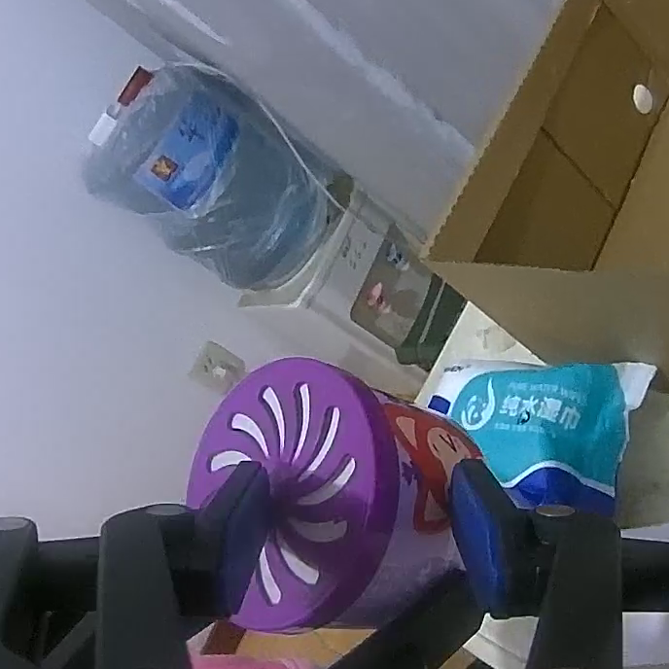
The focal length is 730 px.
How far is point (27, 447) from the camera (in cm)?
122.3
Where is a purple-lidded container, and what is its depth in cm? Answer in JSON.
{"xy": [357, 465], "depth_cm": 12.7}
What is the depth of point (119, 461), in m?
1.317
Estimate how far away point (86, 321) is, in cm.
124.5
